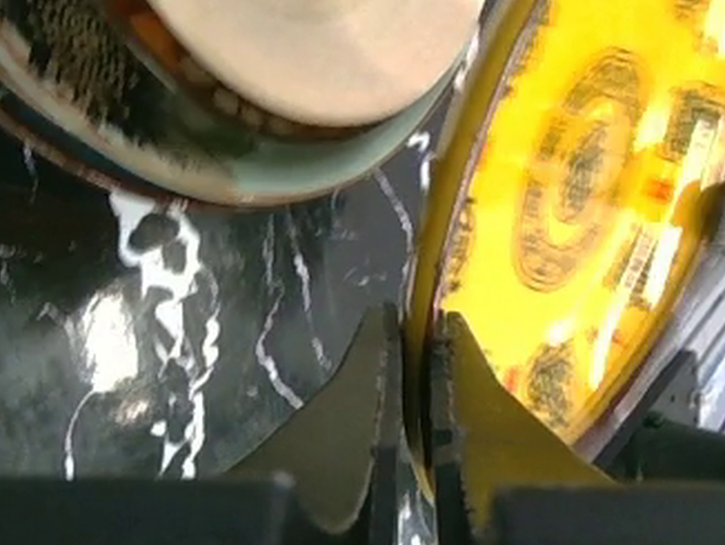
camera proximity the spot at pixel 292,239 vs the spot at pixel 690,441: the spot at pixel 292,239
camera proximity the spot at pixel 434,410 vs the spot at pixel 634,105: the spot at pixel 434,410
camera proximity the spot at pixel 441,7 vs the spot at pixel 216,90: the spot at pixel 216,90
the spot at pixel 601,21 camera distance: 17.1cm
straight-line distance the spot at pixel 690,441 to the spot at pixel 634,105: 36.8cm
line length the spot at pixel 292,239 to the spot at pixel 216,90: 10.3cm
